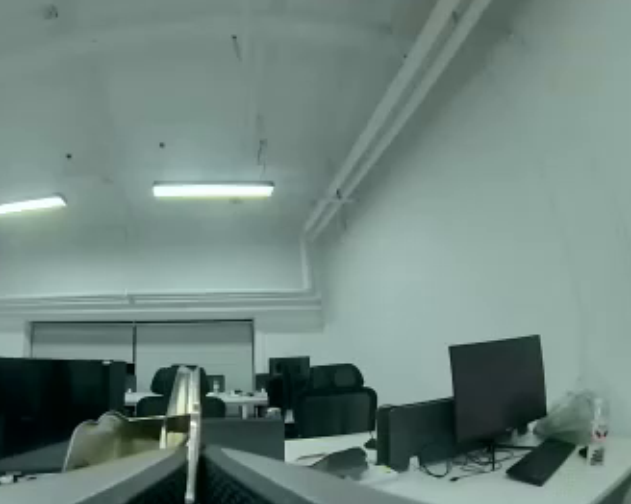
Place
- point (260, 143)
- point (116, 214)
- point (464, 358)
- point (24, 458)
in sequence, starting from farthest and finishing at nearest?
point (116, 214)
point (260, 143)
point (464, 358)
point (24, 458)

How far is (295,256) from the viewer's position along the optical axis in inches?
168.07

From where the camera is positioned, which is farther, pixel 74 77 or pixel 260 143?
pixel 260 143

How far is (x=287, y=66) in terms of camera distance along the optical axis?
241.4 cm

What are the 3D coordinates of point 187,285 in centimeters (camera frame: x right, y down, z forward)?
(-169.5, 42.7, 362.7)

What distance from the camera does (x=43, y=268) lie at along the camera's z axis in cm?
300.4

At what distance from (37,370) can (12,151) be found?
3.29 meters

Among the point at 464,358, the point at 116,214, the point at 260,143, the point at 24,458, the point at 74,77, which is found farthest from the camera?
the point at 116,214

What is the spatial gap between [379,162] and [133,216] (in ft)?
10.83

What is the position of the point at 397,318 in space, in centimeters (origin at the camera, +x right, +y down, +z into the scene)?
(77.8, 59.4, 278.2)

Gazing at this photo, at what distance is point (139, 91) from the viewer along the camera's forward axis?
219.6 cm

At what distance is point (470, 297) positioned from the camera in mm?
2033

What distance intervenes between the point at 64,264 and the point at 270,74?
368.4 centimetres

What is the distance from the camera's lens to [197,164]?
3208mm

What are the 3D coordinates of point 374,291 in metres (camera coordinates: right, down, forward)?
(0.628, 0.405, 3.203)

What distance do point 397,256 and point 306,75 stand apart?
70.85 inches

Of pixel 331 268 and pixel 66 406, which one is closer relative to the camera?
pixel 66 406

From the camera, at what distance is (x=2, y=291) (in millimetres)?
2642

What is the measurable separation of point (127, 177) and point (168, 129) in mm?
921

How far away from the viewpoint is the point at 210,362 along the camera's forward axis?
3.82 meters

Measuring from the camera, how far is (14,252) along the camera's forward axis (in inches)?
114.58

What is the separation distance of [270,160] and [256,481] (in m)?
3.58
